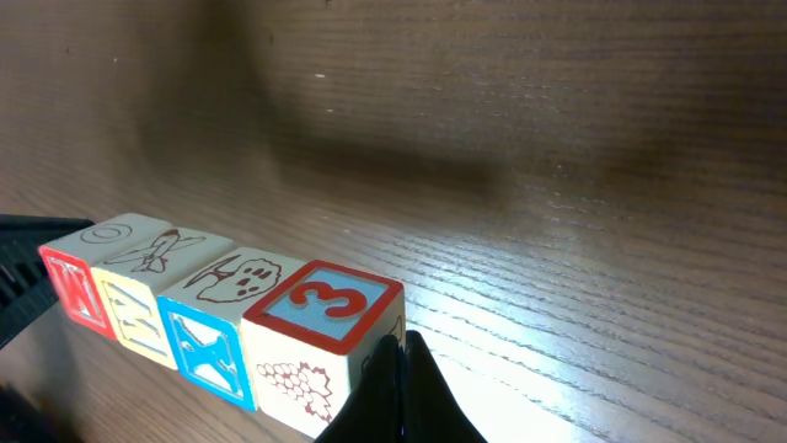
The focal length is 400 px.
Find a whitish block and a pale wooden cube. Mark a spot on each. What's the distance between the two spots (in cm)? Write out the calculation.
Whitish block: pixel (203, 305), depth ≈ 10.3 cm
Pale wooden cube: pixel (315, 325), depth ≈ 9.2 cm
Gap in the image plane ≈ 3.1 cm
Depth gap = 10.3 − 9.2 = 1.1 cm
Distance = √(gap in the image plane² + depth gap²) = √(3.1² + 1.1²) = 3.3 cm
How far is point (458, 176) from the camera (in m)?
0.165
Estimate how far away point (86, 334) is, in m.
0.316
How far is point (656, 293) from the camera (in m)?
0.137
